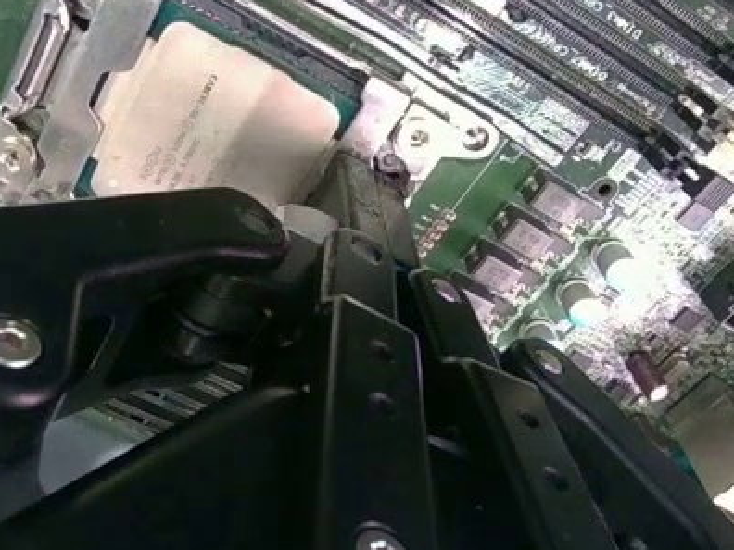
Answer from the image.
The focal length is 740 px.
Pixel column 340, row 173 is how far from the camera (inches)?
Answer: 5.9 in
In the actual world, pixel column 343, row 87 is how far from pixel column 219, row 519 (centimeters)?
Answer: 9.9 cm
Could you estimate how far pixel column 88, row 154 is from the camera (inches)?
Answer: 5.8 in
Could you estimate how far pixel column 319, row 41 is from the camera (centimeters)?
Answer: 14.2 cm
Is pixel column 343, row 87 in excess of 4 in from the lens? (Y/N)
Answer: Y
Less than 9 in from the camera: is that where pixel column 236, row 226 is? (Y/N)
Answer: Y
